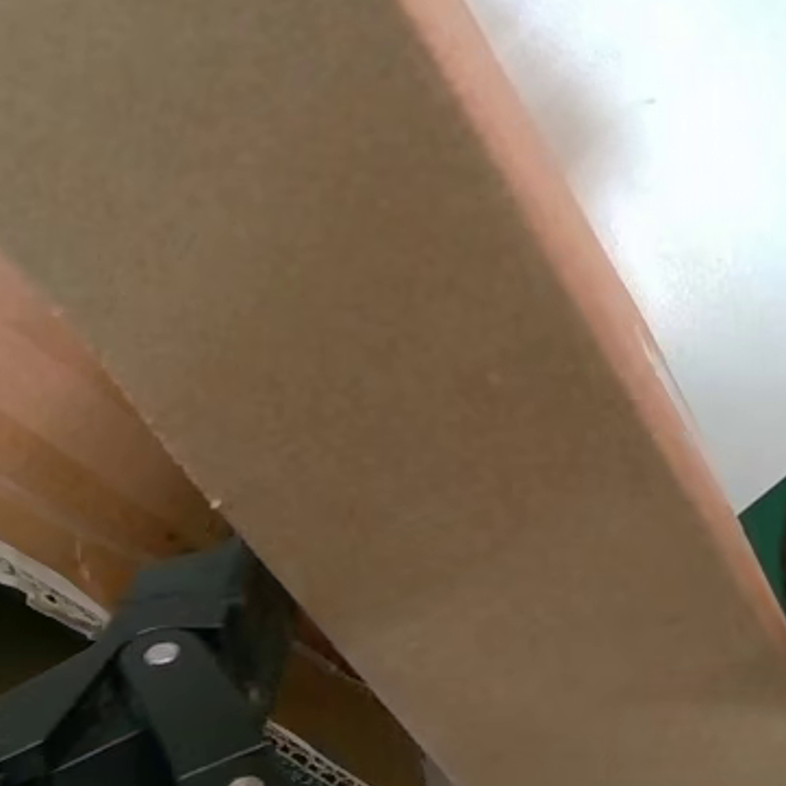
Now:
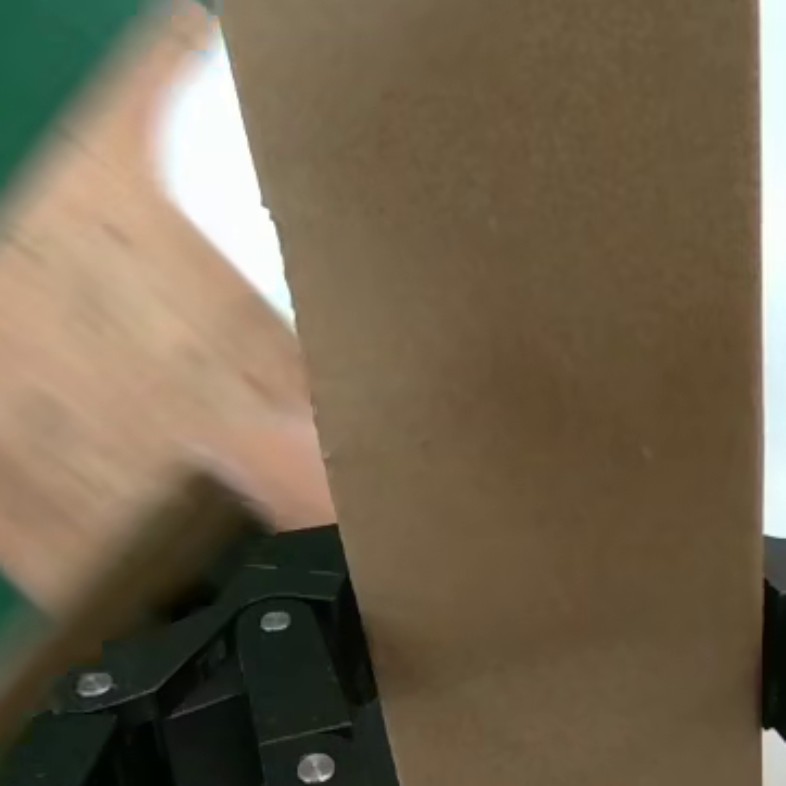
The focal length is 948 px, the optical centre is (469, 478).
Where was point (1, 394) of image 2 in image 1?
out of view
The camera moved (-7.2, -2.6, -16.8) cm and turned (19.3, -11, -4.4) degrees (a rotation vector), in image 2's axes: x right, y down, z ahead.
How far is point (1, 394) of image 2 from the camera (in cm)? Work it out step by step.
Match in image 1: out of view, so can't triangulate
Depth by eye ≈ 54.7 cm
